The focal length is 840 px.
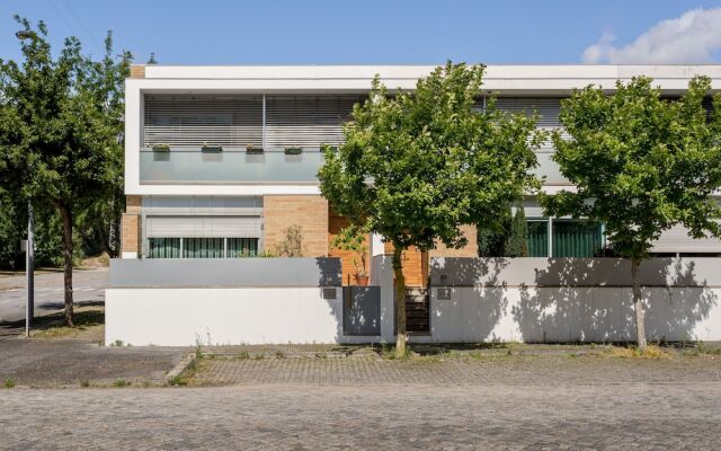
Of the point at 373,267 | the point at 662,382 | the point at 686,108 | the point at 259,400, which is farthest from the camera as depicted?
the point at 373,267

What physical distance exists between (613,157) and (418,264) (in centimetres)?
877

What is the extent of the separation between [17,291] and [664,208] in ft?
108

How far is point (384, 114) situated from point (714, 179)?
6921 millimetres

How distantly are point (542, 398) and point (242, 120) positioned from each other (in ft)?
48.0

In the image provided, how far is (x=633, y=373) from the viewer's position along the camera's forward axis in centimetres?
1583

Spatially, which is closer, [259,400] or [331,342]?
[259,400]

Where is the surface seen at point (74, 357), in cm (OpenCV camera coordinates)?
(-611, 283, 1797)

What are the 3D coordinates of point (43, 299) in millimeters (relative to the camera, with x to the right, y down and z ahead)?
(-13018, 3029, 34469)

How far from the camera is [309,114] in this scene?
2488 cm

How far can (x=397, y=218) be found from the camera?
53.4ft

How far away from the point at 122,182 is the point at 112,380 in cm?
1249

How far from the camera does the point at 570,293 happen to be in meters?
20.5

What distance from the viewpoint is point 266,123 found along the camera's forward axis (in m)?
24.7

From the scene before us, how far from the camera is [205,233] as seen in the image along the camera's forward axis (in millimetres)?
23438

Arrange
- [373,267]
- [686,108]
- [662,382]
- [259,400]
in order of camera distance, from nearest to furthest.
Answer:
[259,400]
[662,382]
[686,108]
[373,267]

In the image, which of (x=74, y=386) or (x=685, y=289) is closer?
(x=74, y=386)

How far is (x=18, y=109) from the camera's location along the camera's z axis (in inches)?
838

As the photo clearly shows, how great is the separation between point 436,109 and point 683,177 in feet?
17.7

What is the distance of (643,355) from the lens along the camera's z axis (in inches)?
713

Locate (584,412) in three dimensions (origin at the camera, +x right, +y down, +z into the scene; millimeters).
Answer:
(3059, 2550, 11484)

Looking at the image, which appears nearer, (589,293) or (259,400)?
(259,400)

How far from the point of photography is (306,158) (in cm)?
2361
